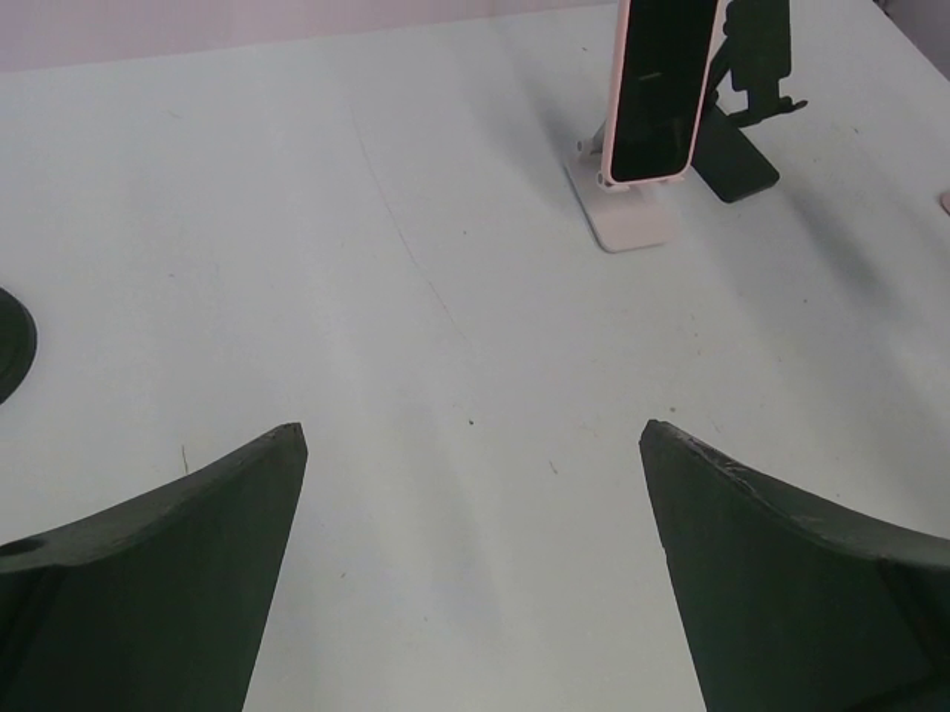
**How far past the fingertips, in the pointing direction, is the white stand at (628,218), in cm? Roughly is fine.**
33 centimetres

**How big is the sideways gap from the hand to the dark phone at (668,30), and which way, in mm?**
132 millimetres right

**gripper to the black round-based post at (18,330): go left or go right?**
left

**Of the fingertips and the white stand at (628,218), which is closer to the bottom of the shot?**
the fingertips

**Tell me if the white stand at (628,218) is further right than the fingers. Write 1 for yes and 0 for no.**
1

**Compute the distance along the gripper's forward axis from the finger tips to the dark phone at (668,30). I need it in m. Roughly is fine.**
0.34 metres

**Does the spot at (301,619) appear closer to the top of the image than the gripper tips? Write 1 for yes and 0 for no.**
0

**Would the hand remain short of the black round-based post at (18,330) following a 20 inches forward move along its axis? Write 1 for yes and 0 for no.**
0

